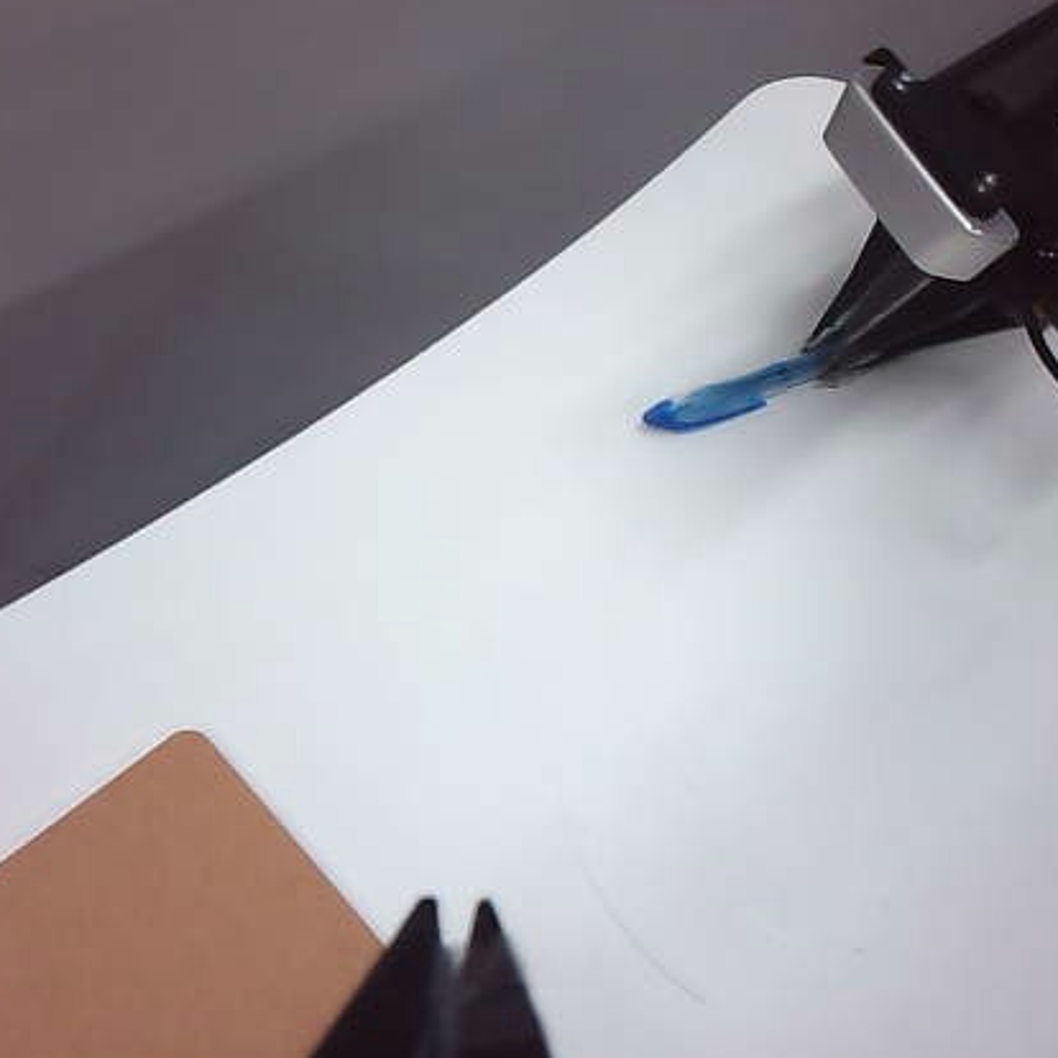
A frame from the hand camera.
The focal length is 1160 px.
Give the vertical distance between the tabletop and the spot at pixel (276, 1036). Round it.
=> 0 cm
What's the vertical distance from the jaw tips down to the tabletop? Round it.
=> 26 cm
